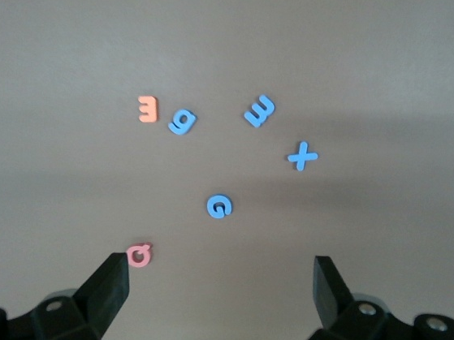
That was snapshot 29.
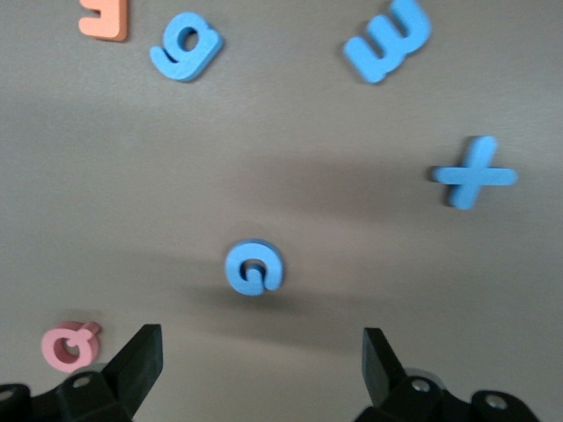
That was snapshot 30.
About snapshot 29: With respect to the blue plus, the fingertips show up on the left side of the frame.
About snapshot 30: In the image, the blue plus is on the right.
